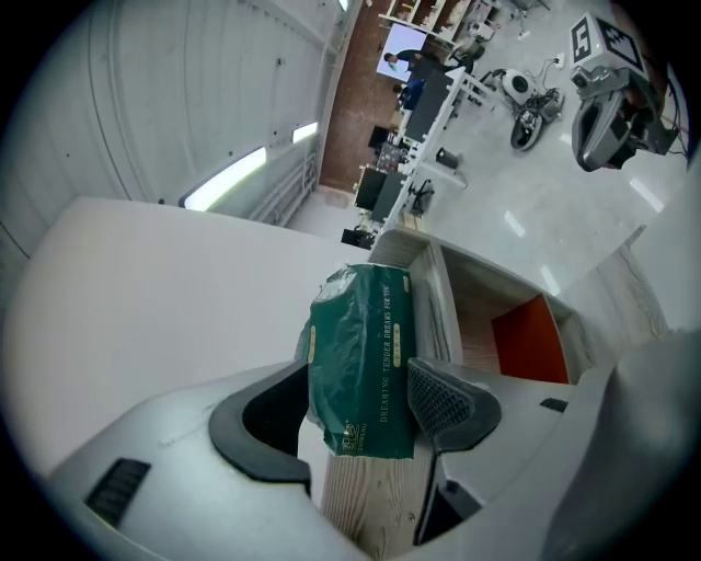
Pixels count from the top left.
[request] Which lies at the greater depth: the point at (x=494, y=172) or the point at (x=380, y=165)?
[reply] the point at (x=380, y=165)
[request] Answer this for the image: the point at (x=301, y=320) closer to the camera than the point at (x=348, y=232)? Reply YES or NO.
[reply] YES
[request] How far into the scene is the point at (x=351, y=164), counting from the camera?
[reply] approximately 393 cm
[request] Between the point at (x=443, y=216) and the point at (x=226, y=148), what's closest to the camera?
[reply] the point at (x=226, y=148)
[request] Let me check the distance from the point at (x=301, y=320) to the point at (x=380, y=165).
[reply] approximately 251 cm
